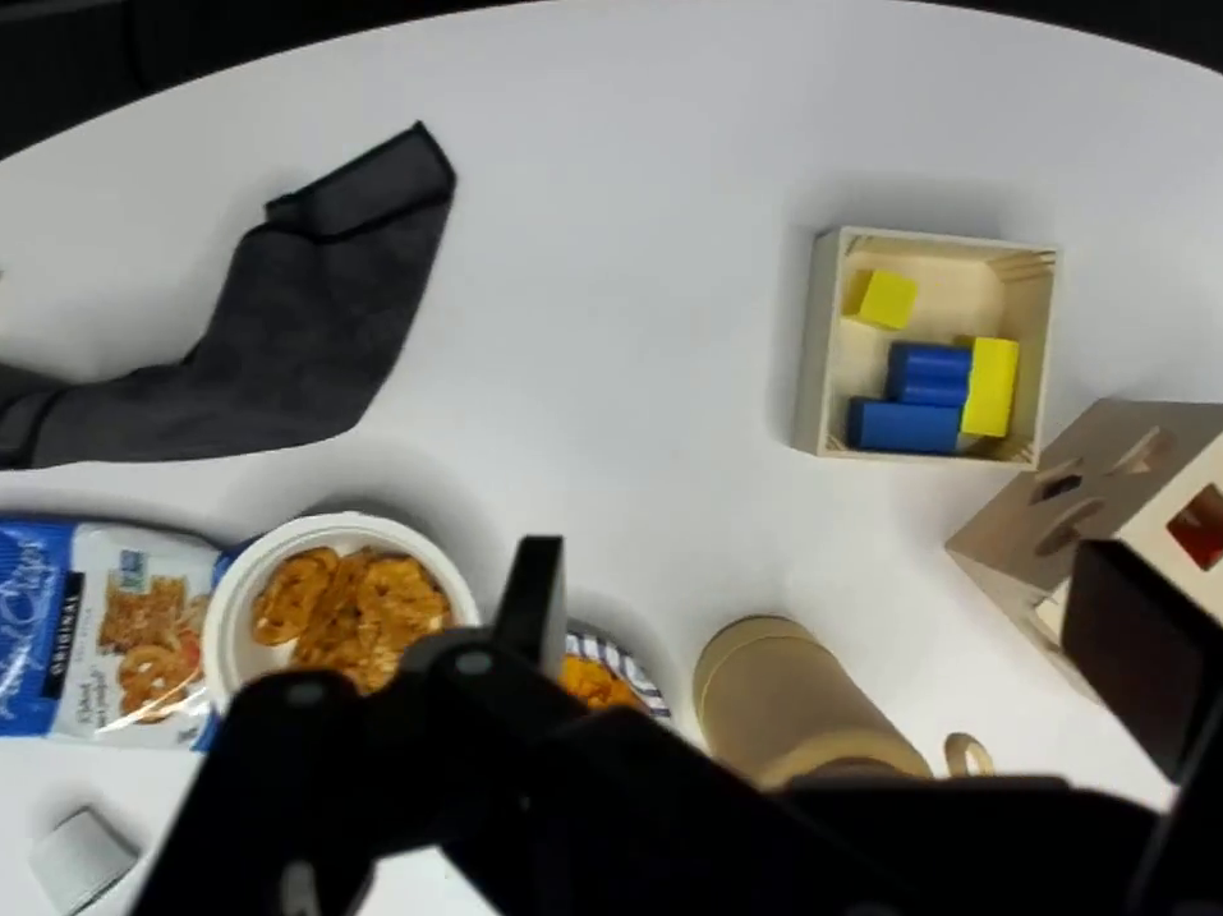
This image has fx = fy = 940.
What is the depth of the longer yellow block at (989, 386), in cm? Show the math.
True span ≈ 6.0 cm
Opposite edges: (983, 438), (996, 339)
Span in pixels = √((996 − 983)² + (438 − 339)²) = 100 px
Distance from the camera = focal length × true span / span in pixels = 940 × 6.0 / 100 = 56.4 cm
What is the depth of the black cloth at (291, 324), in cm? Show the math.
True span ≈ 26.1 cm
Opposite edges: (18, 469), (439, 246)
Span in pixels = √((439 − 18)² + (469 − 246)²) = 476 px
Distance from the camera = focal length × true span / span in pixels = 940 × 26.1 / 476 = 51.5 cm
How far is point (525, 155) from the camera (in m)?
0.58
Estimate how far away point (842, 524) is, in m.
0.61
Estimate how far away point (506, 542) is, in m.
0.60
